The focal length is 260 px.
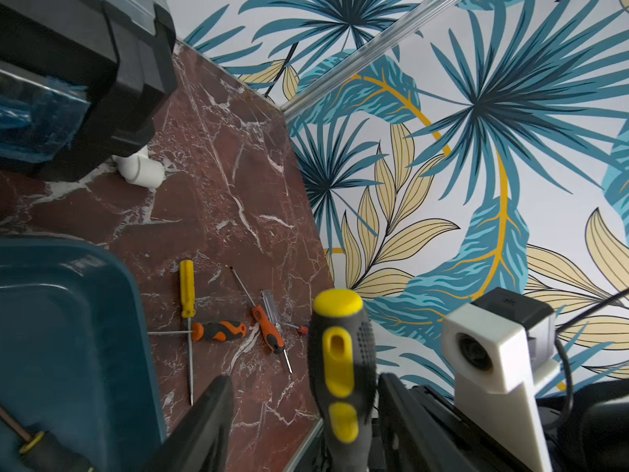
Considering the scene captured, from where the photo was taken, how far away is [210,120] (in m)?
0.49

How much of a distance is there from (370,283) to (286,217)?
0.31 m

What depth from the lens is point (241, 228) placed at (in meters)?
0.47

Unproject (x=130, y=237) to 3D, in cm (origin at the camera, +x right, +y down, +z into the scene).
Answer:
(-21.6, 0.2, 30.0)

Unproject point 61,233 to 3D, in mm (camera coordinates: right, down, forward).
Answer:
(-245, -2, 245)

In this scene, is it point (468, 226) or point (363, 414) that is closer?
point (363, 414)

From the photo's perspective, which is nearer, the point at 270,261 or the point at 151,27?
the point at 151,27

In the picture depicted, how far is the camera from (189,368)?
311 mm

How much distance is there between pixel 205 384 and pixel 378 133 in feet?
2.21

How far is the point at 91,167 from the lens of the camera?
245mm

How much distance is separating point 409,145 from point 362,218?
21.4 cm

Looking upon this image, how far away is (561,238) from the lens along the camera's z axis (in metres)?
0.57

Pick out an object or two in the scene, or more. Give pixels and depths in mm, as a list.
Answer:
- bench [237,184]: 506 mm
- black toolbox [49,61]: 147 mm

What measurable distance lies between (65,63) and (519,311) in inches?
11.12

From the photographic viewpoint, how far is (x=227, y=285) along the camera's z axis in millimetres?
405

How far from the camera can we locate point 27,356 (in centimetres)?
19.9

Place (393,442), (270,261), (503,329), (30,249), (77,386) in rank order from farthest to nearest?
1. (270,261)
2. (77,386)
3. (30,249)
4. (503,329)
5. (393,442)

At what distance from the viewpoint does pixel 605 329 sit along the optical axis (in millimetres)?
547
